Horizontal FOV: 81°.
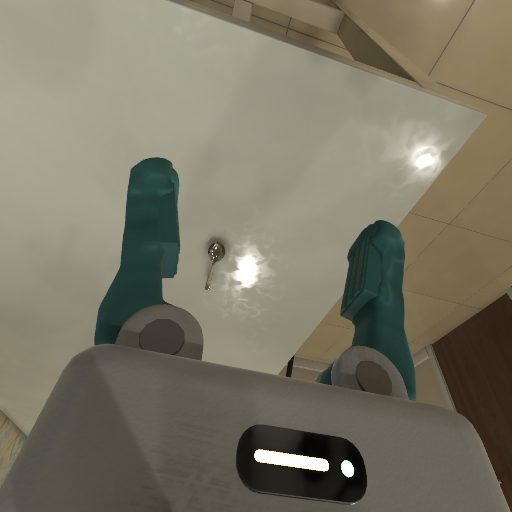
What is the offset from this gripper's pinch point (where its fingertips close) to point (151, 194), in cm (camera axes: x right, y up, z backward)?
(-3.9, 0.2, 2.5)

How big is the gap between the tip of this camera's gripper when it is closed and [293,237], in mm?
364

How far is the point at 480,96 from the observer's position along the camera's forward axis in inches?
50.13

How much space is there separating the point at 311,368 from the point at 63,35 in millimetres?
3060

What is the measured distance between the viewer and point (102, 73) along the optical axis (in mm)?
332

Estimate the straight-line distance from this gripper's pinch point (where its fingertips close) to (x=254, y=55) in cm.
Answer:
26.7

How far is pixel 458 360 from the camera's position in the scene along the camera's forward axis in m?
2.360

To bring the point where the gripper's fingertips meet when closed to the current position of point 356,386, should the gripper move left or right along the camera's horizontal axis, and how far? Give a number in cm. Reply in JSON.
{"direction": "right", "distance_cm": 1.7}

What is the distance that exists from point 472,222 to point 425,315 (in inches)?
36.78

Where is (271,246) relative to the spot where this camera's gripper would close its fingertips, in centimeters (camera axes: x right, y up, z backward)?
(2.0, -0.2, -37.7)

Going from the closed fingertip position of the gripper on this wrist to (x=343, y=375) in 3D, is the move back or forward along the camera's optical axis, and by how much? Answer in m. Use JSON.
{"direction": "back", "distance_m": 0.051}

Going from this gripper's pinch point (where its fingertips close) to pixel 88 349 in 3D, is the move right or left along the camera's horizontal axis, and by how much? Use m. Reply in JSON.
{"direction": "left", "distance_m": 0.032}

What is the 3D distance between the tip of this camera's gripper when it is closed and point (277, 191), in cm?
31.1

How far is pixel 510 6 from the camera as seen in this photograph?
1068 mm

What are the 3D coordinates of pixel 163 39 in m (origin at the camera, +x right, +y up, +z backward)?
(-0.094, 0.220, -0.306)

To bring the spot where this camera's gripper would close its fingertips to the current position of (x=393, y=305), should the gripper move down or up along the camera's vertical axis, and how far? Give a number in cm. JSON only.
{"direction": "down", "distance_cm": 3.3}

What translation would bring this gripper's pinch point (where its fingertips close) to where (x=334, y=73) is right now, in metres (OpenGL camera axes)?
(0.077, 0.174, -0.196)

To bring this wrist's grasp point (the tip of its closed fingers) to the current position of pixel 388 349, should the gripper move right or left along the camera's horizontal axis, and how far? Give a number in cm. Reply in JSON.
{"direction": "right", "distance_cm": 3.0}

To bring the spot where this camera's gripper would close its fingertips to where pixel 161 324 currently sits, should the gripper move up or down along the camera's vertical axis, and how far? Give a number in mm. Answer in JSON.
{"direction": "down", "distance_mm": 33}

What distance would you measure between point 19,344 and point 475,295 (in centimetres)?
260.4
